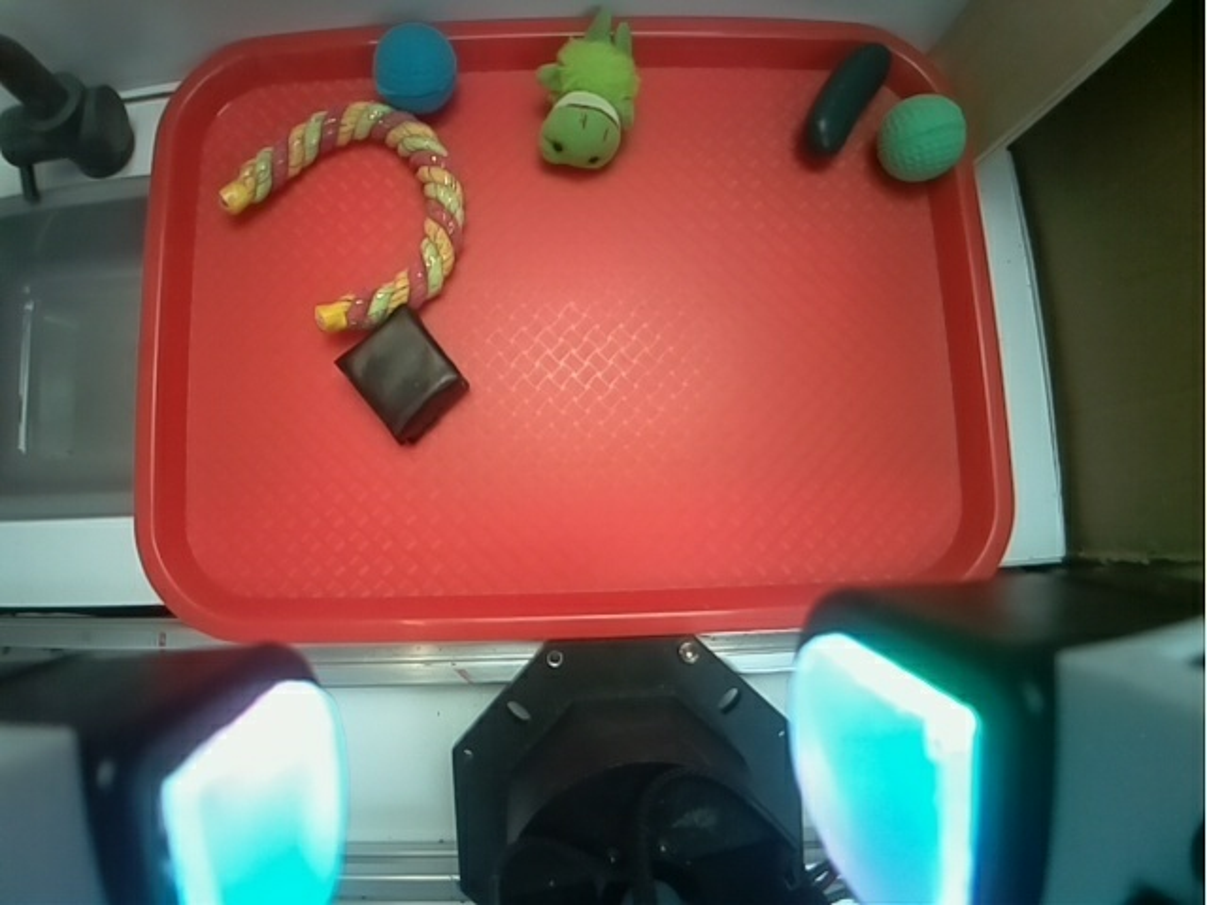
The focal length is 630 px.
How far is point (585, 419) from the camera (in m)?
0.301
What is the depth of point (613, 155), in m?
0.312
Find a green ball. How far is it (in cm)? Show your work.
Position in the image: (923, 138)
Endpoints: (877, 137), (966, 137)
Apparent size = 966 - 877 = 89 px
Physical size ≈ 4.2 cm
Depth = focal length × physical size / apparent size = 630 × 4.2 / 89 = 29.7 cm
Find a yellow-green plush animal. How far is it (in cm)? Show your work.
Position in the image: (585, 115)
Endpoints: (550, 90), (638, 88)
Apparent size = √((638 - 550)² + (90 - 88)²) = 88 px
Physical size ≈ 4.3 cm
Depth = focal length × physical size / apparent size = 630 × 4.3 / 88 = 30.8 cm
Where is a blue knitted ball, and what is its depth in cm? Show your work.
Position in the image: (417, 68)
Endpoints: (374, 68), (457, 68)
Apparent size = 457 - 374 = 83 px
Physical size ≈ 4.0 cm
Depth = focal length × physical size / apparent size = 630 × 4.0 / 83 = 30.4 cm
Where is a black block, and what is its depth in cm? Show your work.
Position in the image: (400, 374)
Endpoints: (372, 333), (439, 417)
Apparent size = √((439 - 372)² + (417 - 333)²) = 107 px
Physical size ≈ 5.0 cm
Depth = focal length × physical size / apparent size = 630 × 5.0 / 107 = 29.4 cm
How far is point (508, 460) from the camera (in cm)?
29.8
